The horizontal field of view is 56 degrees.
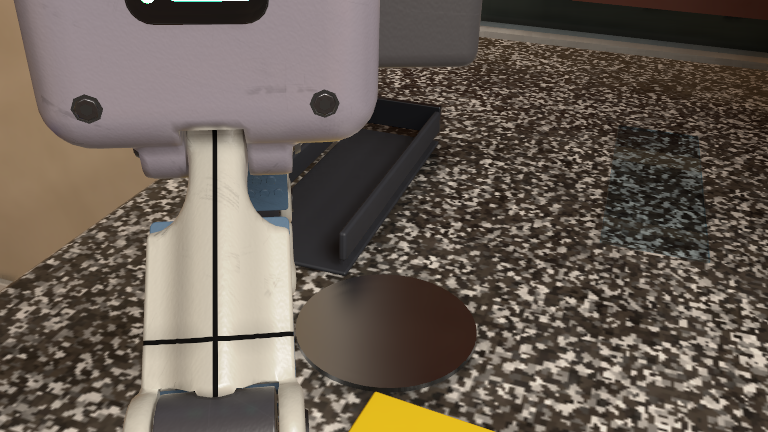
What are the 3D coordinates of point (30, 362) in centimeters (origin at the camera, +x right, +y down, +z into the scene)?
(-18.1, 7.5, 37.1)

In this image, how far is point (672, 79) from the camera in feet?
2.624

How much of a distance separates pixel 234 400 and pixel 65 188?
1.466 m

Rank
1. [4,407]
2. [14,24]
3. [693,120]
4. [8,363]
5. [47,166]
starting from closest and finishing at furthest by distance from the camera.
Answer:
[4,407] → [8,363] → [693,120] → [14,24] → [47,166]

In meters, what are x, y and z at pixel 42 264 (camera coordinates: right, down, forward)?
(-0.212, 0.030, 0.450)

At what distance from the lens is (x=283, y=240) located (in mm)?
114

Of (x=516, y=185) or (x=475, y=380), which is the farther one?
(x=516, y=185)

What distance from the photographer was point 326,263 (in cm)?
45.4

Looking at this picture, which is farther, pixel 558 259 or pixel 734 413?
pixel 558 259

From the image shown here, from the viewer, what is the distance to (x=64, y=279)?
43.6 centimetres

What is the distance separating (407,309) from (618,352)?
0.117 metres

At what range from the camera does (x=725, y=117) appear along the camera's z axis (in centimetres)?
70.3

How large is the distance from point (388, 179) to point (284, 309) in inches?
15.42

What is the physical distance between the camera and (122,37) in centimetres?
9.9

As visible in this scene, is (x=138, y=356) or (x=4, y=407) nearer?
(x=4, y=407)

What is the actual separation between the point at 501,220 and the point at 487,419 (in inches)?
7.71

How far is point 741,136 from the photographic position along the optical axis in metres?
0.662

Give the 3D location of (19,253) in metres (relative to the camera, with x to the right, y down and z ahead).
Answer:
(-0.789, 0.081, 1.568)

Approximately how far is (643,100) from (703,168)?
0.160 metres

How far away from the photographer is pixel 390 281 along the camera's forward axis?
43.9 centimetres

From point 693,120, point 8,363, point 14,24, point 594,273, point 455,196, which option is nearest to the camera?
point 8,363

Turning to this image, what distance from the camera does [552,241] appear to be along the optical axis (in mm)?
491

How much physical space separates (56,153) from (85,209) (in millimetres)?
122
